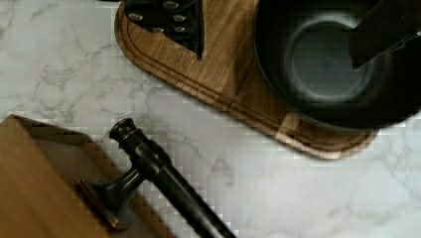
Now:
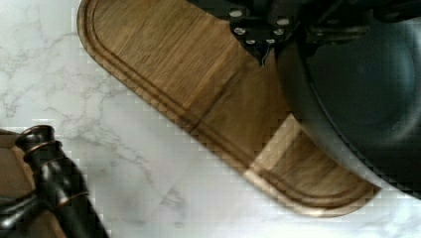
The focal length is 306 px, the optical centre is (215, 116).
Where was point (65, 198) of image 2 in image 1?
[158, 168]
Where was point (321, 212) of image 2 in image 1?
[339, 154]
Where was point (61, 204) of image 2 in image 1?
[157, 172]
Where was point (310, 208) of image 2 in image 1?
[331, 152]
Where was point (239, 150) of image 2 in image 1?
[268, 118]
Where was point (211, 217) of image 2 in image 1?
[253, 174]
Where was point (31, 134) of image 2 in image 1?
[120, 126]
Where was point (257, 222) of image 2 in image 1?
[289, 172]
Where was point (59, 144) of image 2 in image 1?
[140, 131]
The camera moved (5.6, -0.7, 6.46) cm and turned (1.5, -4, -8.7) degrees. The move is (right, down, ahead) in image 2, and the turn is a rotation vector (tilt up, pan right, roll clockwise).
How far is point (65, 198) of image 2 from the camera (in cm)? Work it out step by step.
Match in image 1: (158, 168)
Lens distortion: small
Without the rotation = (158, 168) rotated by (-1.5, 4, 8.7) degrees = (172, 168)
Parallax in x = 172 - 65 = 107 px
Pixels from centre = 172 - 215 = -43 px
Depth = (focal length * move right - pixels from centre * move ahead) / parallax = (306 * 5.6 - (-43) * 6.46) / 107 = (1713.6 - (-277.78)) / 107 = 1991.38 / 107 = 18.6 cm
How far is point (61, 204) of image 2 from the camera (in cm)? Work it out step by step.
Match in image 1: (157, 172)
Lens distortion: small
Without the rotation = (157, 172) rotated by (-1.5, 4, 8.7) degrees = (170, 172)
Parallax in x = 170 - 61 = 109 px
Pixels from centre = 170 - 215 = -45 px
Depth = (focal length * move right - pixels from centre * move ahead) / parallax = (306 * 5.6 - (-45) * 6.46) / 109 = (1713.6 - (-290.7)) / 109 = 2004.3 / 109 = 18.4 cm
